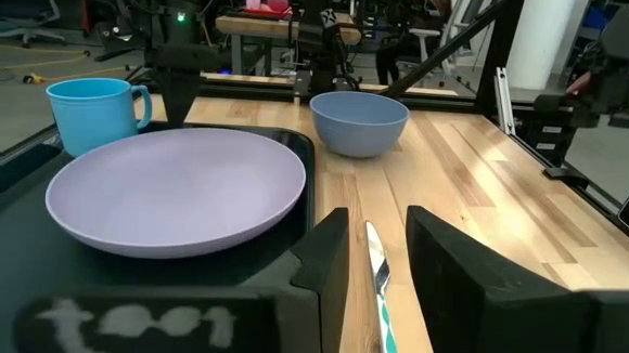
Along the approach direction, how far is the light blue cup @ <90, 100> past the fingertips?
About 30 cm.
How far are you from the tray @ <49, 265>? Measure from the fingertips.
About 32 cm.
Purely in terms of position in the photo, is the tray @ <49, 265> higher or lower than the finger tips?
Lower.
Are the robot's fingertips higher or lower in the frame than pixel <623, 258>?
Higher.
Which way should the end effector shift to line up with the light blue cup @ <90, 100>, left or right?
Left.
